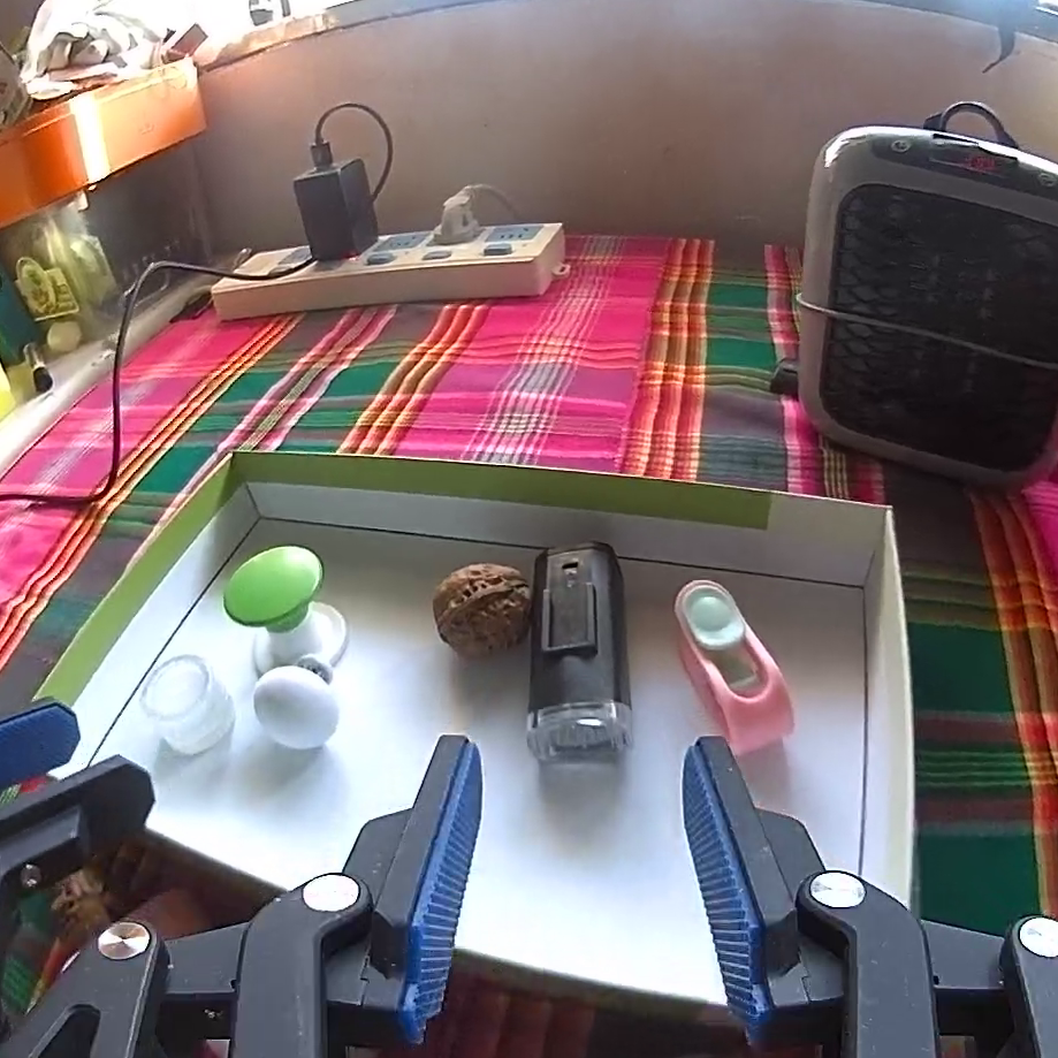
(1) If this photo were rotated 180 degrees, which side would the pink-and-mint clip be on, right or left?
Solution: left
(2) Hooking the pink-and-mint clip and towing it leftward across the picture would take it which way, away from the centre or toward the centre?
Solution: toward the centre
